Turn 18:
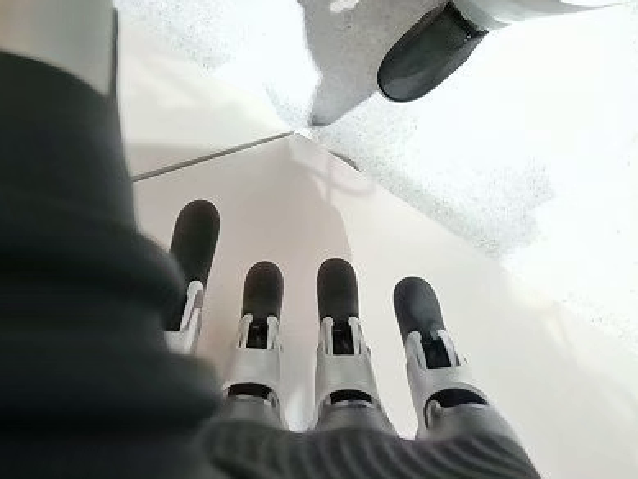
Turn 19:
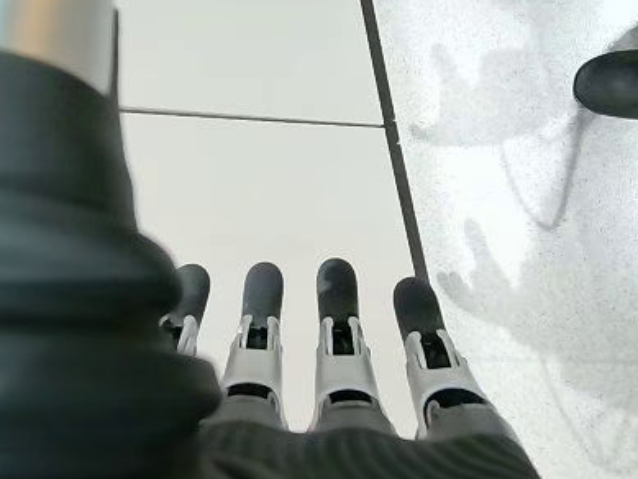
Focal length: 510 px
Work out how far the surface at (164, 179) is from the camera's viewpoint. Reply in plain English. Maybe 0.286 meters.
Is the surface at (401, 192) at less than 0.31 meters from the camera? no
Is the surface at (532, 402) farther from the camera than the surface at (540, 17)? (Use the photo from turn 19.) yes
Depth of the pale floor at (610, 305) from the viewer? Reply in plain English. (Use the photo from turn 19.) The pale floor at (610, 305) sits about 0.600 meters away.
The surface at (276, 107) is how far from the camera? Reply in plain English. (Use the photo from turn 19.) Depth: 0.391 meters.
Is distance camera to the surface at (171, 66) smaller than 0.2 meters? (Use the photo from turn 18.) no
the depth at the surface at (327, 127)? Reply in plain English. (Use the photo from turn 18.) Roughly 0.614 meters.
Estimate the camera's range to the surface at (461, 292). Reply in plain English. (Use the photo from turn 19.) Depth: 0.679 meters.
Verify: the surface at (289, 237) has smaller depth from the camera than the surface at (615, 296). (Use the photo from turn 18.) yes
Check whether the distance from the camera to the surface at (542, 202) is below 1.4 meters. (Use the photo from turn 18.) yes
